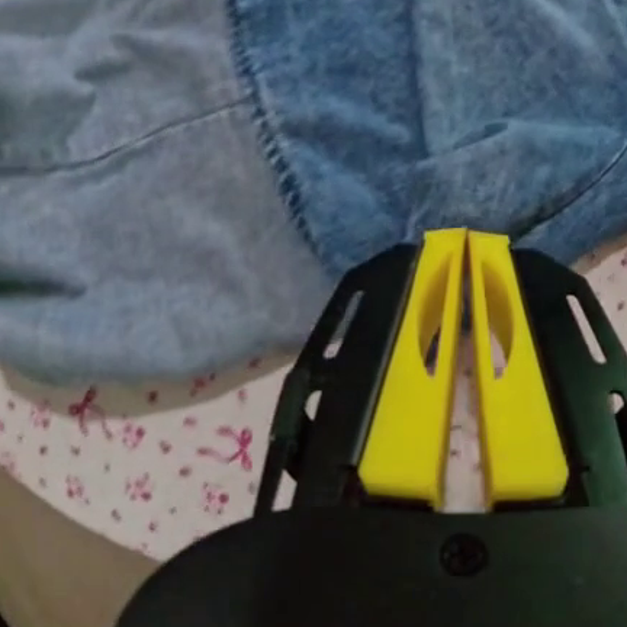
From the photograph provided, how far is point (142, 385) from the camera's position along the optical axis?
0.814 ft

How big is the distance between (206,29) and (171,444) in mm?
262

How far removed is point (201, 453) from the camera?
24.6cm

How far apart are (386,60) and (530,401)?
0.249m

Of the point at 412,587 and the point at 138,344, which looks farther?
the point at 138,344

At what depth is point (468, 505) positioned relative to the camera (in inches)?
9.26

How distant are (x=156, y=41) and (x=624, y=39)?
0.391 m

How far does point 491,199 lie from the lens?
215 mm

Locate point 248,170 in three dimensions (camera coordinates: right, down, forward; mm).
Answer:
(-41, -82, 239)

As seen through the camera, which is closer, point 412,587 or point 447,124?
point 412,587

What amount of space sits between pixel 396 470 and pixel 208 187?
0.696ft

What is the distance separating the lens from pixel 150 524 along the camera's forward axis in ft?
0.808

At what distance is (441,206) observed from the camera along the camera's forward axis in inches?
8.52

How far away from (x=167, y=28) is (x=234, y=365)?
22.7cm

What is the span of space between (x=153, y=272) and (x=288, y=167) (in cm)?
9.9

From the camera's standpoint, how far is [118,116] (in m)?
0.245

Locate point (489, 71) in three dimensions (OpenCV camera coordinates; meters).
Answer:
(0.112, -0.167, 0.231)

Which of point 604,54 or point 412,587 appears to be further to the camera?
point 604,54

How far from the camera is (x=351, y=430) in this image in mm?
76

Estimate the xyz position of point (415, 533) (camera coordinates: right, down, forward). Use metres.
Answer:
(0.012, 0.032, 0.054)

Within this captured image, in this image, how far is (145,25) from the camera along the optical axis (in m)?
0.246
